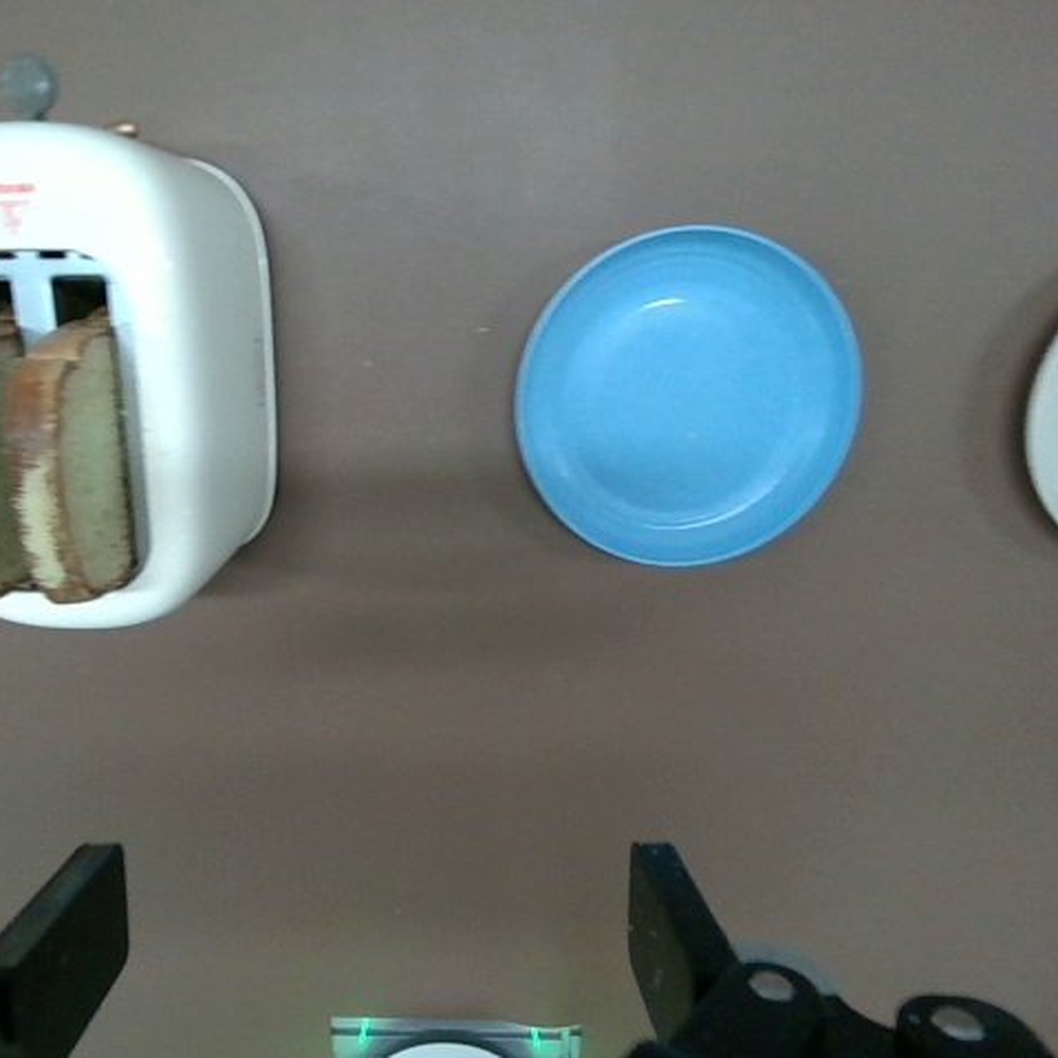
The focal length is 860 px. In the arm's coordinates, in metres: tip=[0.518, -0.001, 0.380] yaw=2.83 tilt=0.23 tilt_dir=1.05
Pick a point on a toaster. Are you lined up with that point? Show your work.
Toaster: pixel (197, 331)
Spot straight below the gripper: (447, 445)
Gap right in the image ~ -0.105 m
Gap up in the image ~ 0.082 m
Image right, in the arm's axes = (cos(yaw), sin(yaw)) = (cos(2.83), sin(2.83)) = (-0.952, 0.307)
Image up, in the arm's axes = (-sin(yaw), cos(yaw)) = (-0.307, -0.952)
Move = gap right * image right + gap up * image up = -0.105 * (-0.952, 0.307) + 0.082 * (-0.307, -0.952) = (0.075, -0.110) m
Target = tip + move = (0.518, -0.001) + (0.075, -0.110) = (0.593, -0.111) m
Length of the move = sqrt(0.075**2 + (-0.110)**2) = 0.133 m
Lined up (within 0.02 m)? 0.133 >= 0.02, so no
